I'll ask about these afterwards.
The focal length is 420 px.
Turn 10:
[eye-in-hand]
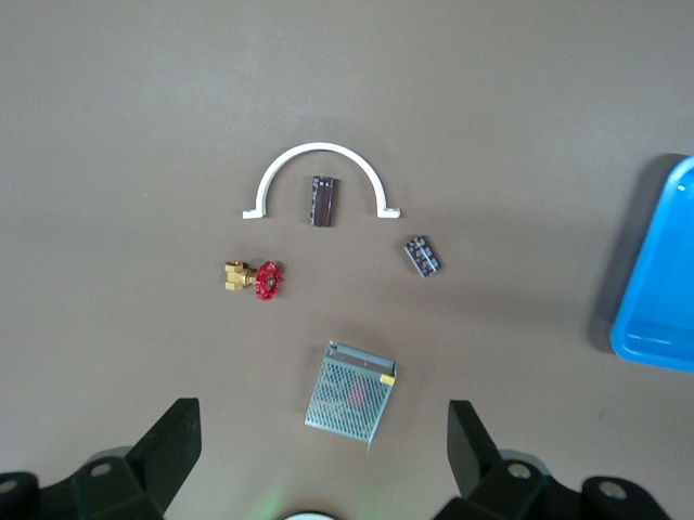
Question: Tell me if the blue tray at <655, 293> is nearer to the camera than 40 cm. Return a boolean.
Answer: false

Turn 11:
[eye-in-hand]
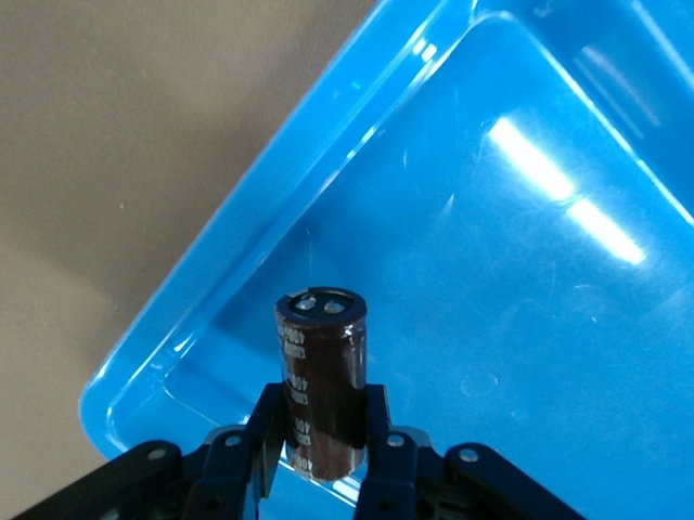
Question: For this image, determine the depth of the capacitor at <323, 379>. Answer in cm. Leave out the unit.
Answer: 13.1

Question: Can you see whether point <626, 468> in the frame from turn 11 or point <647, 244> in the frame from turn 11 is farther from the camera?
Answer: point <626, 468> in the frame from turn 11

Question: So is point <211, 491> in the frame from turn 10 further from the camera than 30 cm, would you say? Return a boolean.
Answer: true

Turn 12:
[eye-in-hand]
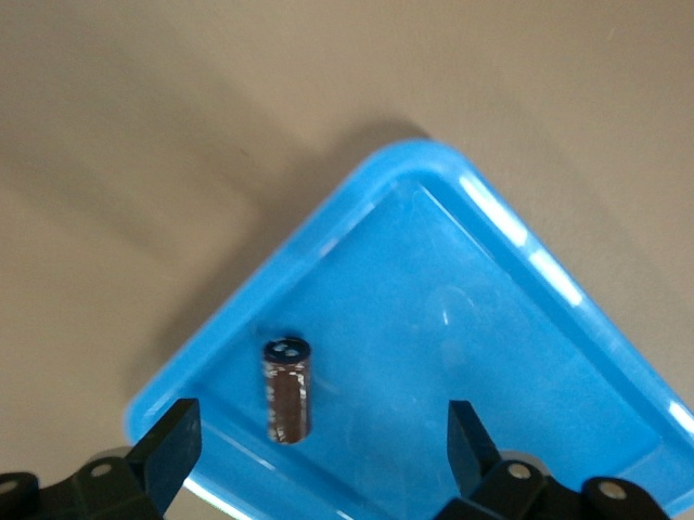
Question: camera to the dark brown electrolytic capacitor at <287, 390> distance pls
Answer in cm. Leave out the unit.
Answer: 24.7

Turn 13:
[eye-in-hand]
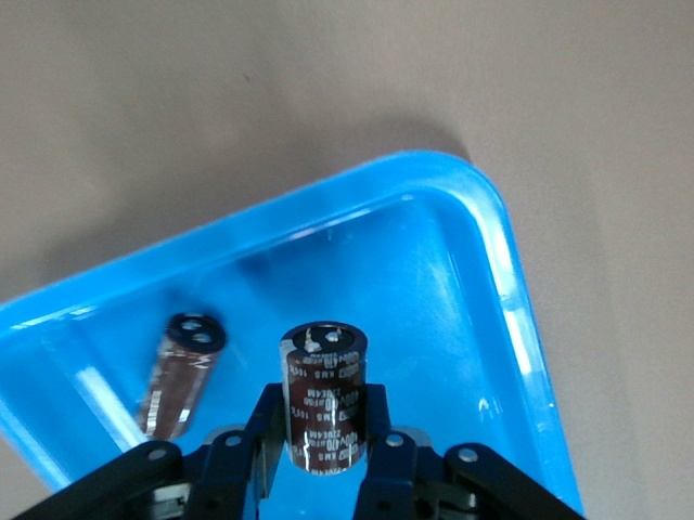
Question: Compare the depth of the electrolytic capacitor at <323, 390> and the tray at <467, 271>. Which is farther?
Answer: tray

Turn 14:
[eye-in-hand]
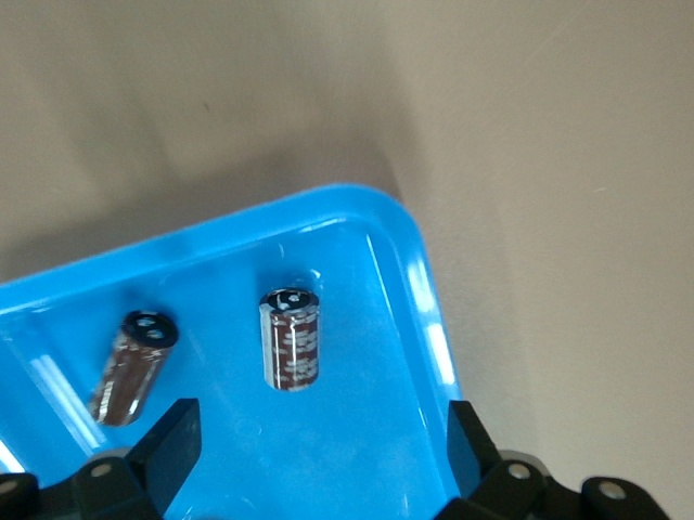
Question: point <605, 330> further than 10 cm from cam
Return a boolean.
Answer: true

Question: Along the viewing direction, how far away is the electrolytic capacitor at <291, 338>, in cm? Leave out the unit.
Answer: 21.2

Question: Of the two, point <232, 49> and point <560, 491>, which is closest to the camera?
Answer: point <560, 491>

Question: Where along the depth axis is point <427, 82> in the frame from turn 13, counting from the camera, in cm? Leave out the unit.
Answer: 16.9

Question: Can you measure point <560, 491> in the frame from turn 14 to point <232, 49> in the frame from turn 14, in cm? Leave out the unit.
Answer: 20.1

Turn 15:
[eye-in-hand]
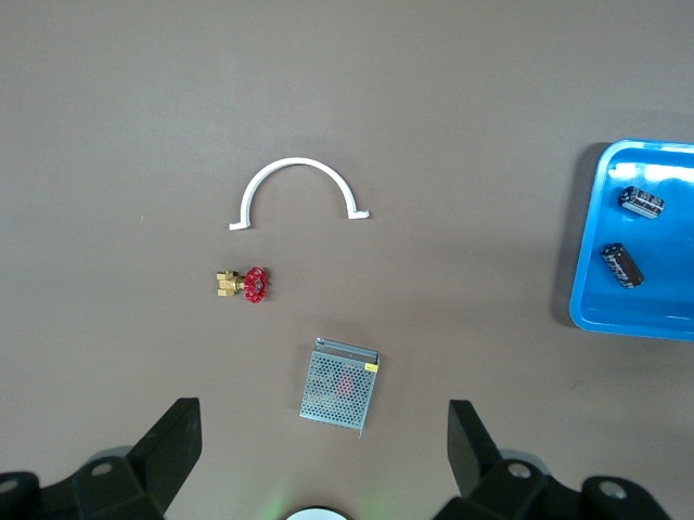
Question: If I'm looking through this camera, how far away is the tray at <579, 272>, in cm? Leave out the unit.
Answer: 57.5

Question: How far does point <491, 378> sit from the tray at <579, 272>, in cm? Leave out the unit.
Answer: 20.4

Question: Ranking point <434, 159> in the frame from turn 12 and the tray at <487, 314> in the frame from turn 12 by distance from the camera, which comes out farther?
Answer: tray at <487, 314> in the frame from turn 12

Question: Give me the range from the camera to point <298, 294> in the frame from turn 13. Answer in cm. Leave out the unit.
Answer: 20.5

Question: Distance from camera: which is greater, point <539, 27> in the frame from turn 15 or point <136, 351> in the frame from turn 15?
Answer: point <136, 351> in the frame from turn 15

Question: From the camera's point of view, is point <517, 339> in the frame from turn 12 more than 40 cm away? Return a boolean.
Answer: false

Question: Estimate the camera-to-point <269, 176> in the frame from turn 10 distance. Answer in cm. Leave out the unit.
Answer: 52.6

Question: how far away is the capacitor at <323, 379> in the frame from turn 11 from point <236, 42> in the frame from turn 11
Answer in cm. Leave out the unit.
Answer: 11.4

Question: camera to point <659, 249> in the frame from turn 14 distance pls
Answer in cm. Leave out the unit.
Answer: 22.0

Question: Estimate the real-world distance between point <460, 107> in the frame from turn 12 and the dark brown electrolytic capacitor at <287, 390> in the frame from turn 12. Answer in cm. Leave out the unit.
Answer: 18.4

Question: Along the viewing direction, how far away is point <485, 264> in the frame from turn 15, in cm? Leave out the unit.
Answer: 61.3

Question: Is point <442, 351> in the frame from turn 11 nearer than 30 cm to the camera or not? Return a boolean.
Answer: true

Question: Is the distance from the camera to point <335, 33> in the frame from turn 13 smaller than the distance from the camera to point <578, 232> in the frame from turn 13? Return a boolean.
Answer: true

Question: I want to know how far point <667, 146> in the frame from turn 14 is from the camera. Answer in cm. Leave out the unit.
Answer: 20.0

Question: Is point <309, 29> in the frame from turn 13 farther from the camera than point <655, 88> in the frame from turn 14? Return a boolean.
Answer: false

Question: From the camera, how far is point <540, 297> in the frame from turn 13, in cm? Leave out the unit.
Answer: 20.2

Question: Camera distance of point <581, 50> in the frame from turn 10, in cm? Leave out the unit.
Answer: 48.0

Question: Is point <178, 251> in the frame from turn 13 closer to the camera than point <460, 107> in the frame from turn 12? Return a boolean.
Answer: true

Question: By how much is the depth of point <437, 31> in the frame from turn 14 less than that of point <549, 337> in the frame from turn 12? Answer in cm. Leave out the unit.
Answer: 8.5

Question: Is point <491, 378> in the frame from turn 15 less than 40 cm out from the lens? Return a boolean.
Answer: false

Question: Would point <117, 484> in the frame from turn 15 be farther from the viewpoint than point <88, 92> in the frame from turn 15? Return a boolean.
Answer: false

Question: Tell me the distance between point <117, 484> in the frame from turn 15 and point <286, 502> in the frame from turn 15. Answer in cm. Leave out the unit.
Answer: 70.8

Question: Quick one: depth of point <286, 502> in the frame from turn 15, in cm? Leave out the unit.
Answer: 71.0

